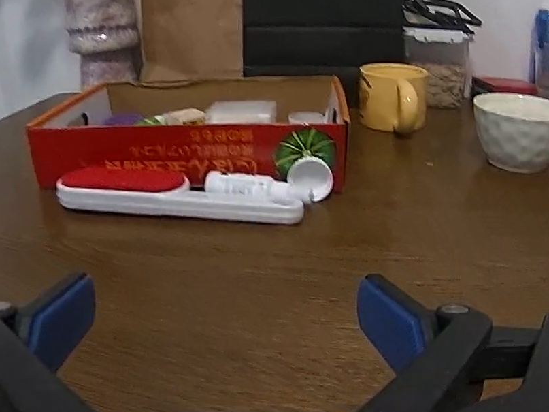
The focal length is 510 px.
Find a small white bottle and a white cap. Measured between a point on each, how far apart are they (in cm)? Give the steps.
Small white bottle: pixel (246, 185), depth ≈ 45.0 cm
White cap: pixel (309, 180), depth ≈ 46.0 cm
Gap across the image ≈ 5.8 cm
Depth gap = 46.0 − 45.0 = 1.0 cm
Distance = √(gap across the image² + depth gap²) = √(5.8² + 1.0²) = 5.9 cm
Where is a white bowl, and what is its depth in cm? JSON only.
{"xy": [522, 130], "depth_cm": 46.1}
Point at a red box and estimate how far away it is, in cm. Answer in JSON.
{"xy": [186, 139], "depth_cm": 47.7}
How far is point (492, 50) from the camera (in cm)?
78.9
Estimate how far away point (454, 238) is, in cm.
38.1
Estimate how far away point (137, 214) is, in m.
0.453
